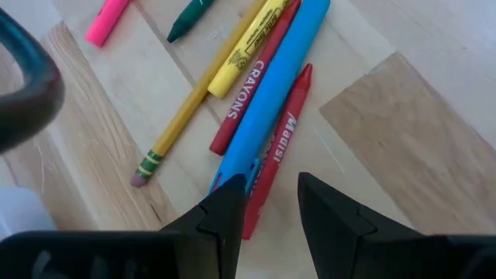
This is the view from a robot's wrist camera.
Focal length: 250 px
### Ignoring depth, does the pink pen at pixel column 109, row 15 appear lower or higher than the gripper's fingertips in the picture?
Higher.

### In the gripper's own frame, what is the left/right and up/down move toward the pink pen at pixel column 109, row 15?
Left: 3.6 inches; up: 3.0 inches.

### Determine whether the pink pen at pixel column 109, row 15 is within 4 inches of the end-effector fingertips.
No.

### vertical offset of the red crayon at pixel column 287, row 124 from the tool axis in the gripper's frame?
Up: 0.9 inches.

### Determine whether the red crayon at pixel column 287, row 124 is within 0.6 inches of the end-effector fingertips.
No.

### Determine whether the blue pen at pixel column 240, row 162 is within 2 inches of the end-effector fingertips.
Yes.

